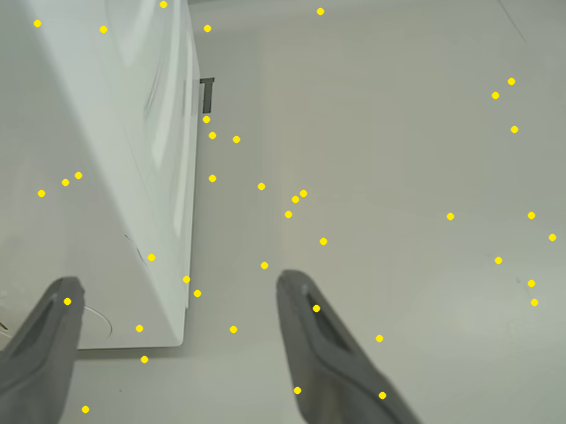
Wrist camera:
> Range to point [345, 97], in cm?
68.8
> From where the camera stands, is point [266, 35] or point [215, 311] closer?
point [215, 311]
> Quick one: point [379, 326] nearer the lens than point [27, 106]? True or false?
false
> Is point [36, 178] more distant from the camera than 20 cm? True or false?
true
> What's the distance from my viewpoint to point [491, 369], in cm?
46.0
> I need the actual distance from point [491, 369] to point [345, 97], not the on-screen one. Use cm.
38.3
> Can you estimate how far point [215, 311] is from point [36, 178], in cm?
27.7
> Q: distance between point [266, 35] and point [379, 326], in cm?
50.6
